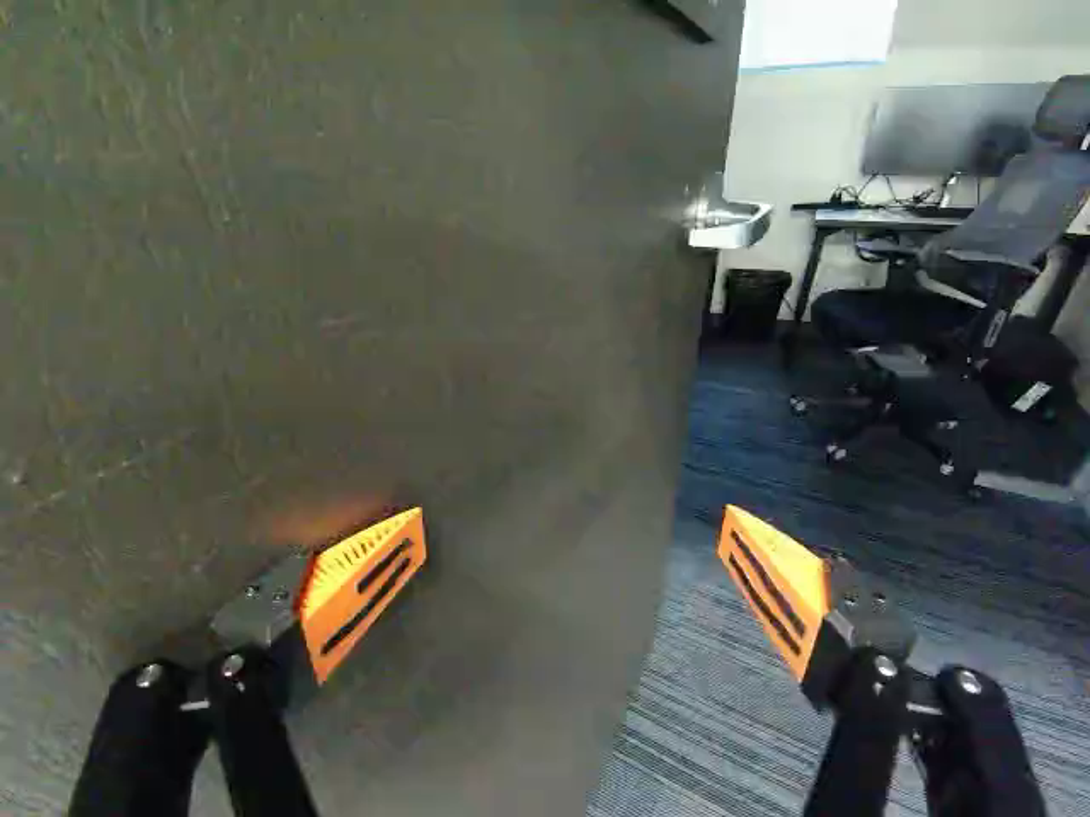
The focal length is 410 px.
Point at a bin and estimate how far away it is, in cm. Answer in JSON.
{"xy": [751, 305], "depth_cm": 252.2}
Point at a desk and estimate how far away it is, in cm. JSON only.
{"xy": [869, 218], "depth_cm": 189.7}
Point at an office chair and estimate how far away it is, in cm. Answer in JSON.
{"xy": [980, 279], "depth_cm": 129.1}
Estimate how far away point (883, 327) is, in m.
1.373
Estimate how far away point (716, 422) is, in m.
1.875
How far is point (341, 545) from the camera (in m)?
0.143
